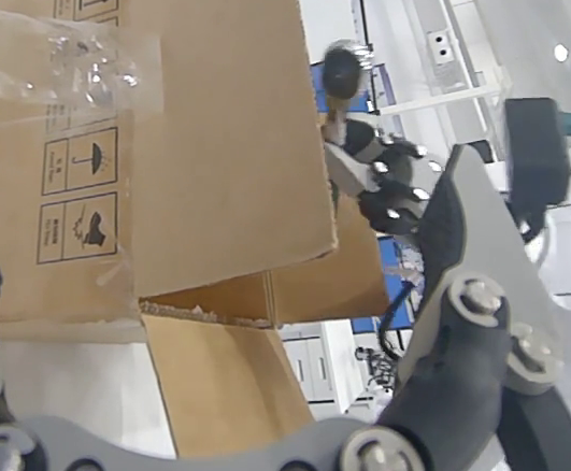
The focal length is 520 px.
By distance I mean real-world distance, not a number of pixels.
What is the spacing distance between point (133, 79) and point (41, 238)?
3.93 inches

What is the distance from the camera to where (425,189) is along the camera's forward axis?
0.391m

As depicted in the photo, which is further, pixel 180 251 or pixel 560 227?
pixel 560 227

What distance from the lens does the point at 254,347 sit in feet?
1.377

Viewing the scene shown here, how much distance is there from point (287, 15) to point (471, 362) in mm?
171

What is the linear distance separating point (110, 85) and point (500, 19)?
23.859 feet

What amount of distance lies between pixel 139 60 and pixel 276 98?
96mm

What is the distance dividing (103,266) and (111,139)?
67 mm

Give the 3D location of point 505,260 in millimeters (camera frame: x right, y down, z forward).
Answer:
(39, 4, 104)

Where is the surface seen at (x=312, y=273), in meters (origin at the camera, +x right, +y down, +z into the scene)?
(0.027, 0.038, 0.567)

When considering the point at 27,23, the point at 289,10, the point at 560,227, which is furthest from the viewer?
the point at 560,227

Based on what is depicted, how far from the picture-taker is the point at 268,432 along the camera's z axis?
0.351 metres

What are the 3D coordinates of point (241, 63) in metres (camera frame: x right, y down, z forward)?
(-0.018, -0.076, 0.224)

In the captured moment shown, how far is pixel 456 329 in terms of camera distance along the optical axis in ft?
0.292

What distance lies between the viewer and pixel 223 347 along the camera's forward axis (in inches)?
13.60

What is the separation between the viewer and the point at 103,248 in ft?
0.836

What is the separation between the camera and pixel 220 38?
0.232 meters

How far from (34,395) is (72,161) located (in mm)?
231

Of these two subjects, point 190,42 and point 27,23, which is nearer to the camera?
point 190,42

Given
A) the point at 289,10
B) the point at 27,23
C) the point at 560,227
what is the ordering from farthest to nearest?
the point at 560,227 → the point at 27,23 → the point at 289,10

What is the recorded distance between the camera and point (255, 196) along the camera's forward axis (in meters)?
0.213

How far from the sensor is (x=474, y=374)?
0.084 metres
